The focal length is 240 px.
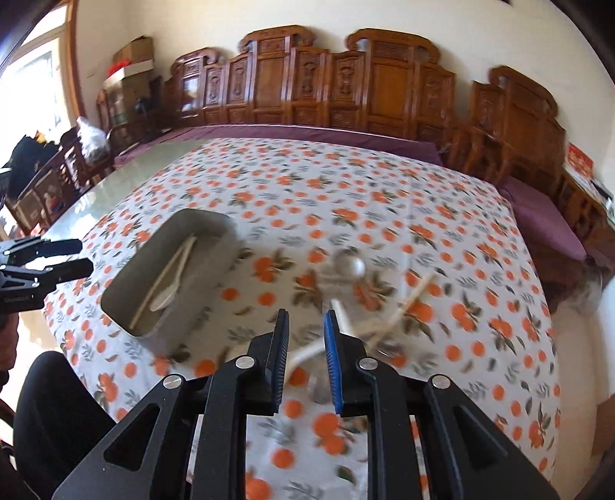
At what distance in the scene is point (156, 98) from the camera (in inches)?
58.16

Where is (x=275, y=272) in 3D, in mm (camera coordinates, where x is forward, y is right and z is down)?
(321, -44, 31)

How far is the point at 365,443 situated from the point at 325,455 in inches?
1.56

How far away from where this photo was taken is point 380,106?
1081 mm

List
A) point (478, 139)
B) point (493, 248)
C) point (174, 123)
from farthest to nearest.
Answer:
point (174, 123) > point (478, 139) > point (493, 248)

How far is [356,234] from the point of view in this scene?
377mm

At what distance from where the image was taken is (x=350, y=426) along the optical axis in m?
0.18

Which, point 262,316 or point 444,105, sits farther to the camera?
point 444,105

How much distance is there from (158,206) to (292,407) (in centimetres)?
49.5

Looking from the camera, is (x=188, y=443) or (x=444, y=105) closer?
(x=188, y=443)

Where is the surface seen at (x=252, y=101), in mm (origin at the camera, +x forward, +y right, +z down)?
(1298, -352, -968)

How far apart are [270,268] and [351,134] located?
1058mm

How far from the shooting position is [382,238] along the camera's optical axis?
1.214 feet

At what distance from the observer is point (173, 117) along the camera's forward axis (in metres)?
1.54

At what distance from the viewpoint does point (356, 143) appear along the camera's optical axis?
102.1cm

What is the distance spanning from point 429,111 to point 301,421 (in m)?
1.39

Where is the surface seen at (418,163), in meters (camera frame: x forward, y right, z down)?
(0.607, 0.323, -0.253)

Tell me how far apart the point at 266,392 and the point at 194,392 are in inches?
1.01

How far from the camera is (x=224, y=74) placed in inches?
49.21

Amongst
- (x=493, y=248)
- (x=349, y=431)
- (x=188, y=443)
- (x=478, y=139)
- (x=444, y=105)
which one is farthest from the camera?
(x=444, y=105)

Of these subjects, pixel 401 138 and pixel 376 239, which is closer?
pixel 376 239

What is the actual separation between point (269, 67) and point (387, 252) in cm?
144.5

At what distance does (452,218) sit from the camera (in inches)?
16.40
